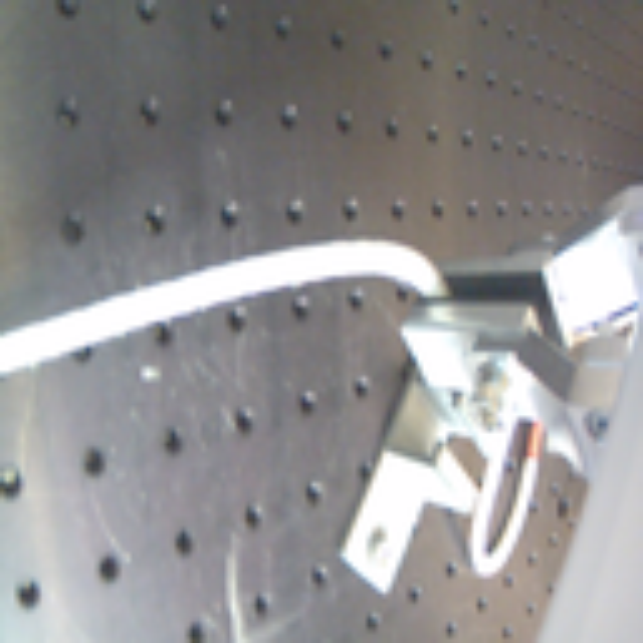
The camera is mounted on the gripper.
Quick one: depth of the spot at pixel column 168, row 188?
The camera is 0.148m from the spot at pixel column 168, row 188.

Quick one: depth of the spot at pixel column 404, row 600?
The camera is 0.209m from the spot at pixel column 404, row 600.

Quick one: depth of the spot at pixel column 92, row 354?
The camera is 0.136m from the spot at pixel column 92, row 354.

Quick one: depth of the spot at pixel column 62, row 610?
The camera is 0.129m from the spot at pixel column 62, row 610.

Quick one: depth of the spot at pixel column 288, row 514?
The camera is 0.174m from the spot at pixel column 288, row 514.

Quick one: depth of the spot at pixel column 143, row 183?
The camera is 0.143m from the spot at pixel column 143, row 183.

